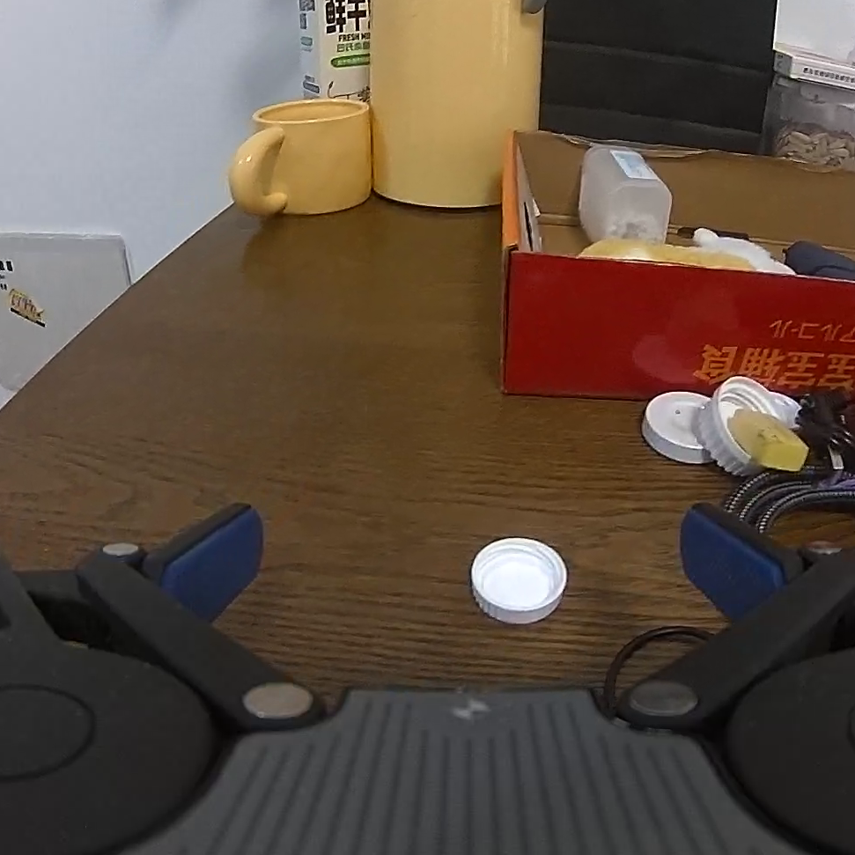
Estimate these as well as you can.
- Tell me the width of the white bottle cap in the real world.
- Probably around 3.1 cm.
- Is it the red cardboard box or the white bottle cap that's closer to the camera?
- Going with the white bottle cap.
